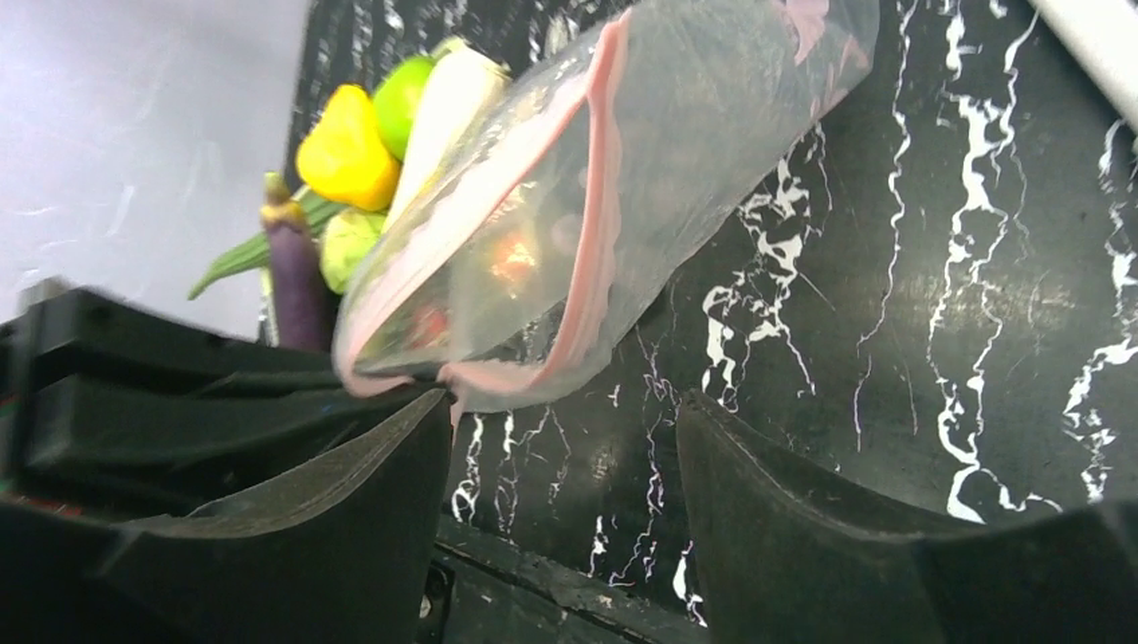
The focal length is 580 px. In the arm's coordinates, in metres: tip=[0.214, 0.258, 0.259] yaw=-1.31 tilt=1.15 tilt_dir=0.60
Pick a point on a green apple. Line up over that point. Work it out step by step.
Green apple: pixel (396, 94)
Where the gripper would land: (806, 414)
Error right in the image: about -0.224 m
Error up in the image: about 0.222 m
Image right, in the arm's axes = (cos(yaw), sin(yaw)) = (cos(-1.31), sin(-1.31)) = (0.258, -0.966)
Image up, in the arm's axes = (-sin(yaw), cos(yaw)) = (0.966, 0.258)
Move = error right * image right + error up * image up = -0.224 * (0.258, -0.966) + 0.222 * (0.966, 0.258) = (0.157, 0.274) m
Target = tip + move = (0.214, 0.258) + (0.157, 0.274) = (0.371, 0.532) m
Distance to move = sqrt(0.157^2 + 0.274^2) = 0.316 m
Lined up before the move (within 0.02 m)? 0.316 >= 0.02, so no
